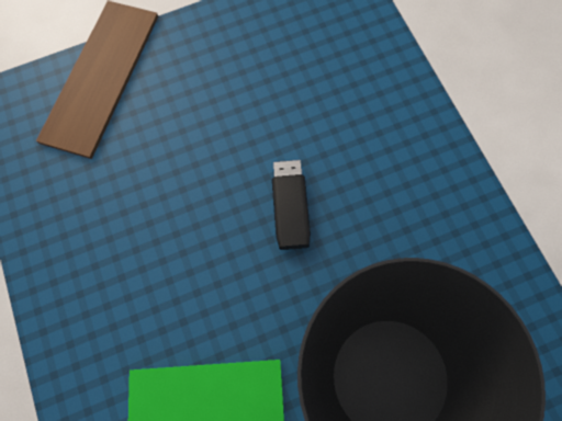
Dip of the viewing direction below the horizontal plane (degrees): 72 degrees
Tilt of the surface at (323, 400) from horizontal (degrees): 71 degrees
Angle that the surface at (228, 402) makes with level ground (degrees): 0 degrees
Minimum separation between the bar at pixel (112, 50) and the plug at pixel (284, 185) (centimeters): 9.8 centimeters
